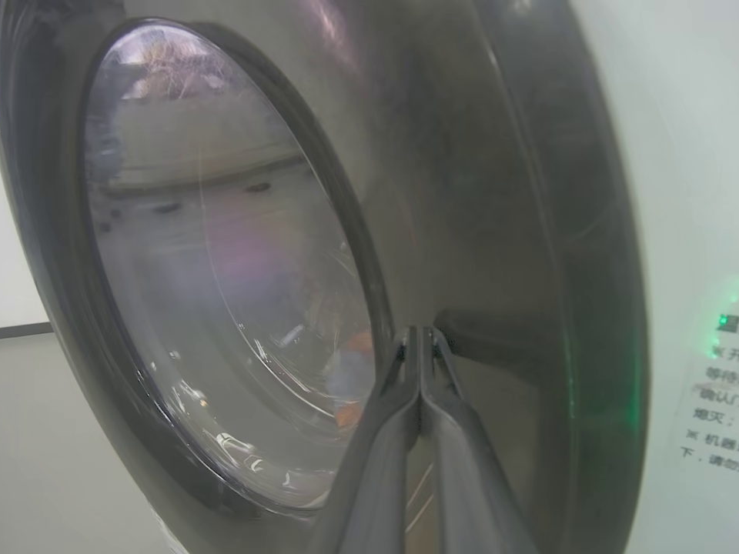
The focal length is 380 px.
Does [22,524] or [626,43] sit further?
[22,524]

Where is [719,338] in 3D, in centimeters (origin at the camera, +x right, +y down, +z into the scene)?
(7.8, 1.4, 7.5)

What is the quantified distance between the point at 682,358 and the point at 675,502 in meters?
0.043

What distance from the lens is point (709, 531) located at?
0.086 meters

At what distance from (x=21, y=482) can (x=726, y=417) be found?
1.081 metres

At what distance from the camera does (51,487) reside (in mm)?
732

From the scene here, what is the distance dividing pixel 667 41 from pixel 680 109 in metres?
0.014

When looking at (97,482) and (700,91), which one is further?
(97,482)

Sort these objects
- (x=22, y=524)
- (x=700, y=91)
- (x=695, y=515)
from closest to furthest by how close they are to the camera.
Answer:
(x=700, y=91)
(x=695, y=515)
(x=22, y=524)

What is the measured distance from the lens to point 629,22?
0.229 ft

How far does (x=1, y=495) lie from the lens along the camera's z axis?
721 mm

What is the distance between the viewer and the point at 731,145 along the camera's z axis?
0.065 m

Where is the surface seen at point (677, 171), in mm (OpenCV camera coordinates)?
(65, -22, 72)

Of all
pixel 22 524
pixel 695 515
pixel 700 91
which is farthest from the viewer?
pixel 22 524

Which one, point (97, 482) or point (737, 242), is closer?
point (737, 242)

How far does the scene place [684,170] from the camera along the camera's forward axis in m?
0.071

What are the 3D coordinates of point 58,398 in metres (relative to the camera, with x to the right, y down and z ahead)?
(-0.815, 0.321, 1.031)

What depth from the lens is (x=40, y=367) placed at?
3.978 feet

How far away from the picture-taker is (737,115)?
0.207ft

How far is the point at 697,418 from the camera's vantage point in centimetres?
8.2

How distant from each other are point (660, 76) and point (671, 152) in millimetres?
16

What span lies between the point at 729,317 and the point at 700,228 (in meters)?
0.021

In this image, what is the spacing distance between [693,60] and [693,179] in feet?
0.077
